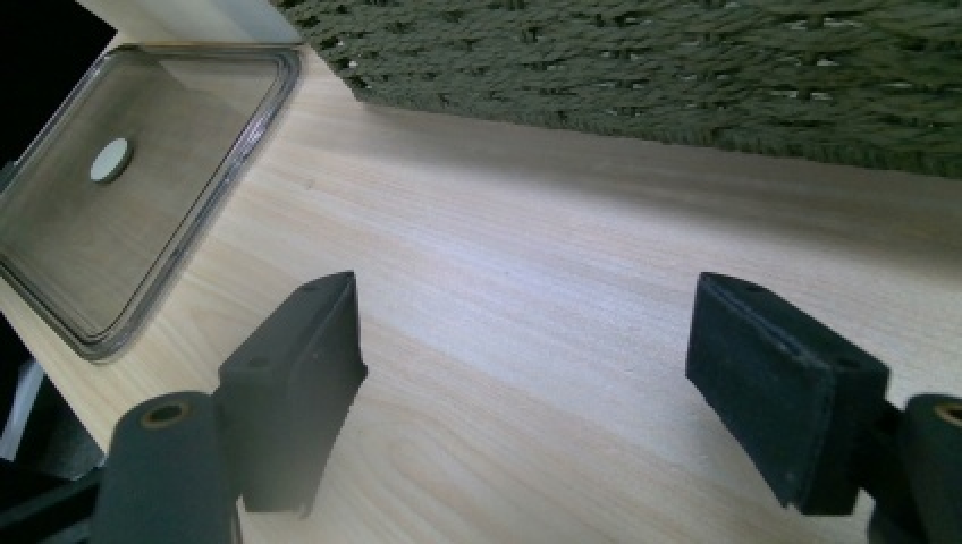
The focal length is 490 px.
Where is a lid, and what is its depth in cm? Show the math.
Position in the image: (128, 164)
Endpoints: (36, 310), (204, 48)
Apparent span = sqrt((204 - 36)^2 + (310 - 48)^2) = 311 px
Physical span: about 20.5 cm
Depth = focal length * physical span / apparent span = 490 * 20.5 / 311 = 32.3 cm
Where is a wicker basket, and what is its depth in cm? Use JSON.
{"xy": [820, 80], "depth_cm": 11.2}
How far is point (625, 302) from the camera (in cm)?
14.3
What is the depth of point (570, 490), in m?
0.13
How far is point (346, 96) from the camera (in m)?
0.25
